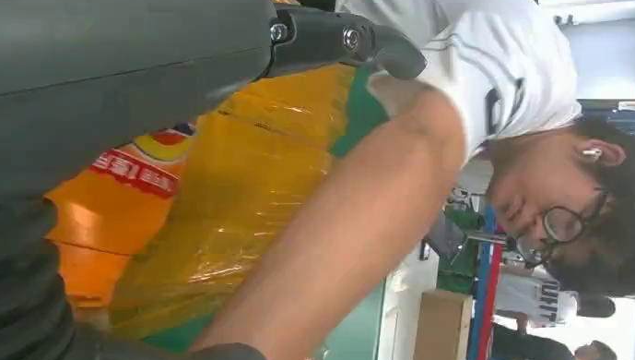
How far from the camera would you say the surface at (261,88) is? I need it in metres. A rough figure will do. Format: JSON
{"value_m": 0.39}
Can you measure the surface at (360,95) to the surface at (173,210)? I need it in metres. A rough figure will do. Format: JSON
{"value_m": 0.39}
Depth of the surface at (173,210) from the viewer? I need it in metres. A rough figure will do. Format: JSON
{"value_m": 0.31}
